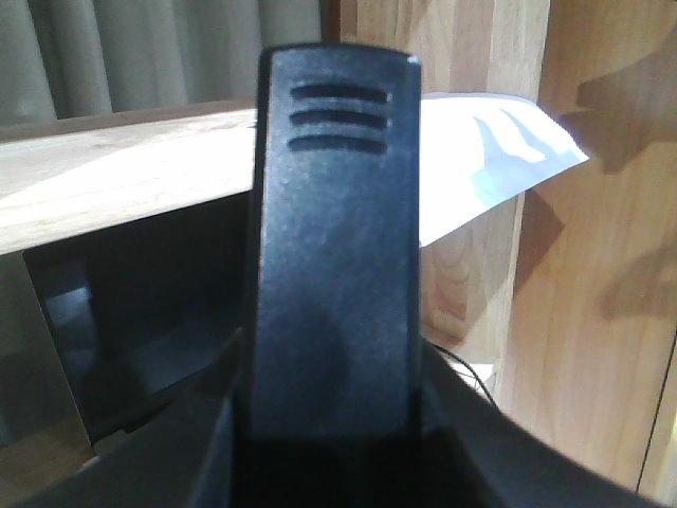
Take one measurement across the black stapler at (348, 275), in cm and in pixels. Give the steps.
Physical size ≈ 2.9 cm
Edge pixels: (250, 275), (418, 275)
Size in pixels = 418 - 250 = 168 px
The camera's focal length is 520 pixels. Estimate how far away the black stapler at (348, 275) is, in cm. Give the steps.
Depth = focal length · physical size / size in pixels = 520 · 2.9 / 168 = 9.0 cm
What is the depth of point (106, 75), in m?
0.647
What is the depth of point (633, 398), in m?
0.662
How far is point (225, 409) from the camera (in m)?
0.088
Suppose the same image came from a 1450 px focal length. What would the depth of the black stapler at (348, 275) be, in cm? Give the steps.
Depth = focal length · physical size / size in pixels = 1450 · 2.9 / 168 = 25.0 cm
